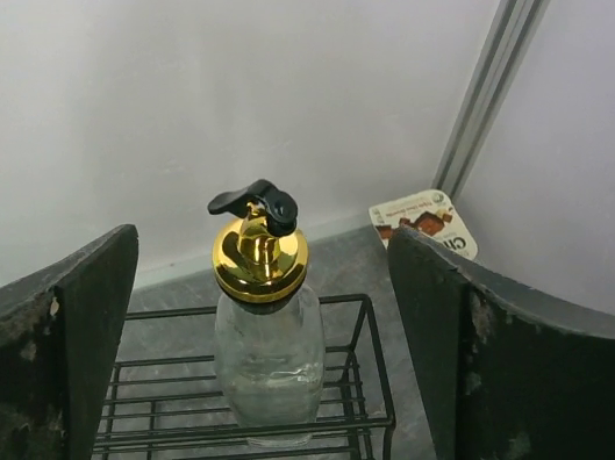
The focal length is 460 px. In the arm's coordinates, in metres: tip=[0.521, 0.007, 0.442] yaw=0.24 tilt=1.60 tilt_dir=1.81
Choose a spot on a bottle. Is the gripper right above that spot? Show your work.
Bottle: at (250, 245)
Spot straight below the gripper: (260, 237)
Offset right in the image ~ -0.005 m
Offset up in the image ~ 0.002 m
Image right, in the arm's axes = (cos(yaw), sin(yaw)) = (cos(0.24), sin(0.24)) = (0.971, 0.238)
Image up, in the arm's axes = (-sin(yaw), cos(yaw)) = (-0.238, 0.971)
Move = offset right * image right + offset up * image up = -0.005 * (0.971, 0.238) + 0.002 * (-0.238, 0.971) = (-0.005, 0.001) m
New position = tip + move = (0.521, 0.007) + (-0.005, 0.001) = (0.516, 0.008) m
Length of the move = sqrt((-0.005)**2 + 0.001**2) = 0.005 m
Lined up (within 0.02 m)? 0.005 < 0.02, so yes
